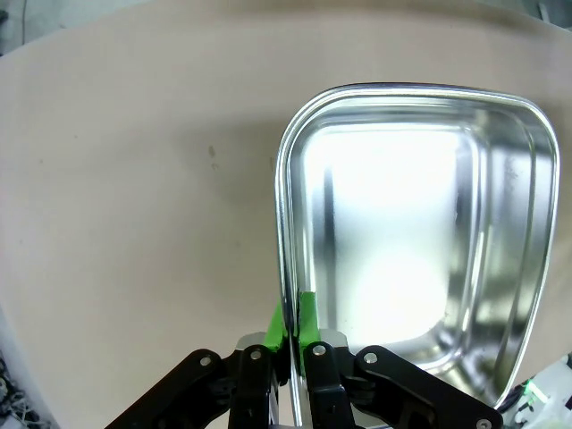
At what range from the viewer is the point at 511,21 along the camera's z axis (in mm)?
305

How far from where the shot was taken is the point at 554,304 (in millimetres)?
389

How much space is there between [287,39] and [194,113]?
0.116 m

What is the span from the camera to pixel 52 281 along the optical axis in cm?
29.5

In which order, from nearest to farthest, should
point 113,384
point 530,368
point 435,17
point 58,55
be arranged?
point 58,55
point 435,17
point 113,384
point 530,368

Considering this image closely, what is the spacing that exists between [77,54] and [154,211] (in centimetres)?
19.3

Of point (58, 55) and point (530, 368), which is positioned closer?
point (58, 55)

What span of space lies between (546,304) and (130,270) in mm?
587

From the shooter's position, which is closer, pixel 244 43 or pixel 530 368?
pixel 244 43

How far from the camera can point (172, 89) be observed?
0.280 metres

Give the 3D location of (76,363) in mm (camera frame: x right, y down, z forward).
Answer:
(-259, 178, 314)

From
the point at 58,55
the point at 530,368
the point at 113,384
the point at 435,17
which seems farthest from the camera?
the point at 530,368

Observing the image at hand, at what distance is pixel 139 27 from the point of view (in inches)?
10.37

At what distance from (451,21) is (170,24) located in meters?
0.315

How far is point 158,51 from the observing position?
27.1cm

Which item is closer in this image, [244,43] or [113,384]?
[244,43]

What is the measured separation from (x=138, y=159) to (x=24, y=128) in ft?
0.503

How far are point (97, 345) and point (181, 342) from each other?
10.6 cm

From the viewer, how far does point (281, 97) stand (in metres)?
0.294

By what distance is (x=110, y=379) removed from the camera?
32.2 centimetres

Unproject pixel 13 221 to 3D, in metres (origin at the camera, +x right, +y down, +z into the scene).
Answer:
(-0.311, 0.002, 0.278)

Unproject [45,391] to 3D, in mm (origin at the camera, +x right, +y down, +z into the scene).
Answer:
(-336, 240, 315)

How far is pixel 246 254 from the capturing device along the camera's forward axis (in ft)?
1.035
